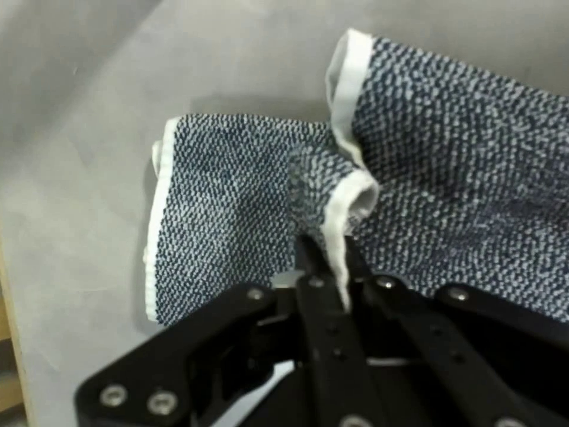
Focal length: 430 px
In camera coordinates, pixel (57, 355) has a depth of 30.9 cm.
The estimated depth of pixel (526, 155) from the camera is 16.4 cm.
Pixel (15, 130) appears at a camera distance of 29.9 cm.
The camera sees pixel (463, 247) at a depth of 17.6 cm.
